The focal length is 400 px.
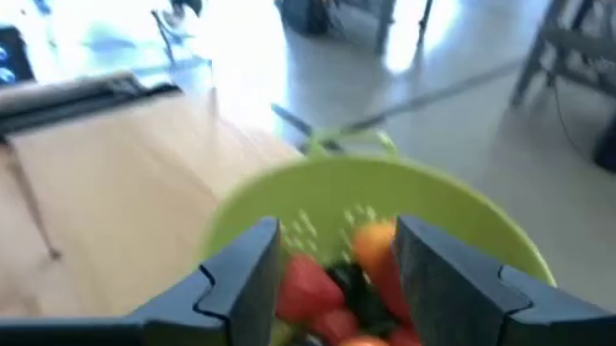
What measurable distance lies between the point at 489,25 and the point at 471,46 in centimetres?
74.4

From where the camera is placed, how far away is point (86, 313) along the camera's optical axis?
0.709ft

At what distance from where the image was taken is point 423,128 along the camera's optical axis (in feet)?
7.93

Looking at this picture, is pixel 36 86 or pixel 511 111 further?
pixel 511 111

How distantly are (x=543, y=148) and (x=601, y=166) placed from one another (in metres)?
0.33

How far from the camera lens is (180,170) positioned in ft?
1.05

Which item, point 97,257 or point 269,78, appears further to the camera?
point 269,78

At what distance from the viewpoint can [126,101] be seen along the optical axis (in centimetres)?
65.3

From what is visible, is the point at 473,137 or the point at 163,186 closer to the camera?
the point at 163,186

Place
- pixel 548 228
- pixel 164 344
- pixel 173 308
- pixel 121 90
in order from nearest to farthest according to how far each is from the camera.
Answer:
pixel 164 344
pixel 173 308
pixel 121 90
pixel 548 228

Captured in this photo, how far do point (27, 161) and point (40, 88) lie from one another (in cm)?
46.1

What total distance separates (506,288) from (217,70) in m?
2.92

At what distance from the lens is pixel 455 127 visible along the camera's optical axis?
2.47 meters

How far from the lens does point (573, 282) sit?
1.57 metres

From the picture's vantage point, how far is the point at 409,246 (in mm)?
99

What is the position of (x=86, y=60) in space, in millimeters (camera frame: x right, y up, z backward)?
(-1508, 764, -2696)

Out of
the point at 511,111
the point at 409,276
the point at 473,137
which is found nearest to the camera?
the point at 409,276

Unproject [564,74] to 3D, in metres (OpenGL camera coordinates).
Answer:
(1.668, 0.641, -2.587)

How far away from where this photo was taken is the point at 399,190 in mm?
233

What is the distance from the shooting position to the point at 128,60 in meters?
2.74

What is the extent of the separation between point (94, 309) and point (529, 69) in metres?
2.99

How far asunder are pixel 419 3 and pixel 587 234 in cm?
270.9

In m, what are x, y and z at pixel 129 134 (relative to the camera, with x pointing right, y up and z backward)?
(-0.159, 0.034, -0.355)
